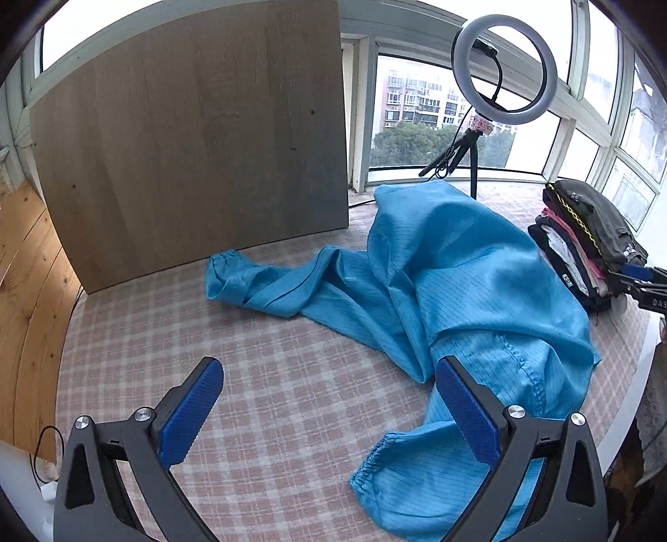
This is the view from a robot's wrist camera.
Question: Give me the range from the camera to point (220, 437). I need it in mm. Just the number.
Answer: 221

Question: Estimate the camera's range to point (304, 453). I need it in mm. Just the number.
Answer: 217

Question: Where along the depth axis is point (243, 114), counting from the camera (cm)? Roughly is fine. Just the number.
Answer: 27

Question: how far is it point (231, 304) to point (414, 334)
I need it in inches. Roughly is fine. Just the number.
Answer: 9

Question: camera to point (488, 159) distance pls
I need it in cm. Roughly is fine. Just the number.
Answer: 63

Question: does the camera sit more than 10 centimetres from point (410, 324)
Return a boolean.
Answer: true

